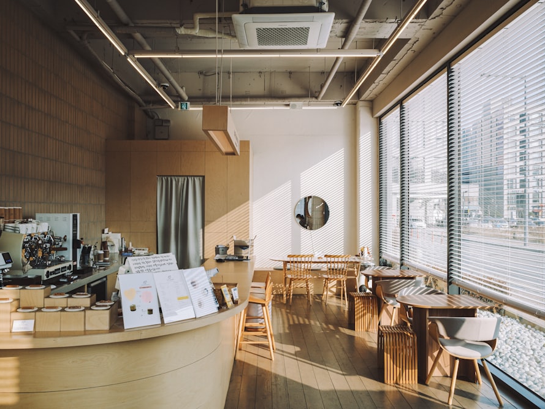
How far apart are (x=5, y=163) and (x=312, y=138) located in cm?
612

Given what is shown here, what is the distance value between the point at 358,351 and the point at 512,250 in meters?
2.20

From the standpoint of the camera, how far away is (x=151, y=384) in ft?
8.86

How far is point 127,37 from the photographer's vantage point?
6.10 m

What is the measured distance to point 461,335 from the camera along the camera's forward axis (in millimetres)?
3715

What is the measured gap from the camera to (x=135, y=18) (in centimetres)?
513

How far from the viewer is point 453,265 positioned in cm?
539

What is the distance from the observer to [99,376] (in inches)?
99.9

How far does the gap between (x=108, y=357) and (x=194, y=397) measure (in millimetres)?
749

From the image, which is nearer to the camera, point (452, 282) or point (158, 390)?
point (158, 390)

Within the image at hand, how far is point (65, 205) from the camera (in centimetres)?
618

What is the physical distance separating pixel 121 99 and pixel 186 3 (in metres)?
3.91

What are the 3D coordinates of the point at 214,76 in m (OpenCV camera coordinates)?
(-1.33, -2.92, 9.18)

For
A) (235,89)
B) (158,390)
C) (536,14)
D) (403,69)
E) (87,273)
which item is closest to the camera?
(158,390)

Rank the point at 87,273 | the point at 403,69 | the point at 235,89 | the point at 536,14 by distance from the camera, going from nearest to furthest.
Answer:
the point at 536,14 → the point at 87,273 → the point at 403,69 → the point at 235,89

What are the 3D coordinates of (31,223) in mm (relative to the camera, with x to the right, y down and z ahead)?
(-2803, 221, 4662)

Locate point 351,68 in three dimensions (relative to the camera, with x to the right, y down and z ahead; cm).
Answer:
(173, -298, 889)

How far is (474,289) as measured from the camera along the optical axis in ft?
15.6

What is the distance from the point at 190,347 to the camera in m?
2.93

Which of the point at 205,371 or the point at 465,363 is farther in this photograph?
the point at 465,363

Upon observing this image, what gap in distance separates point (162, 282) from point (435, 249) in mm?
4487

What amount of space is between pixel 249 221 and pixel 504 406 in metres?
5.26

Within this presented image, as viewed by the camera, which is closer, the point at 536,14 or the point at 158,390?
the point at 158,390
